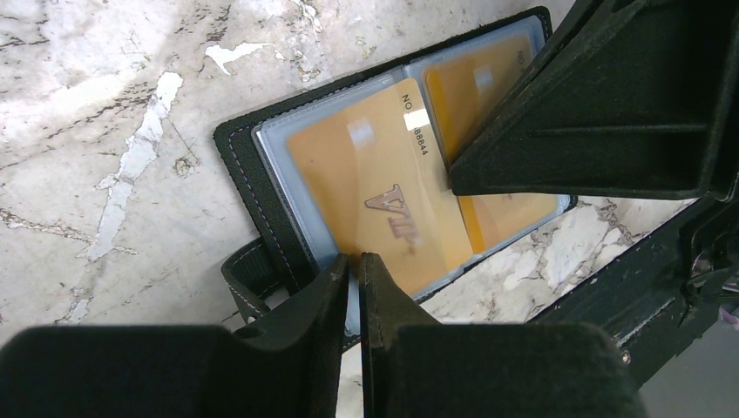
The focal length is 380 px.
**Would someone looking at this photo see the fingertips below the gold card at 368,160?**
yes

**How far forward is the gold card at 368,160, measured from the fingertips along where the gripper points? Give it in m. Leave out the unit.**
0.026

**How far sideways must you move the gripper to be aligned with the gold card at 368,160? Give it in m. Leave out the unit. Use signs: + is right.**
+0.006

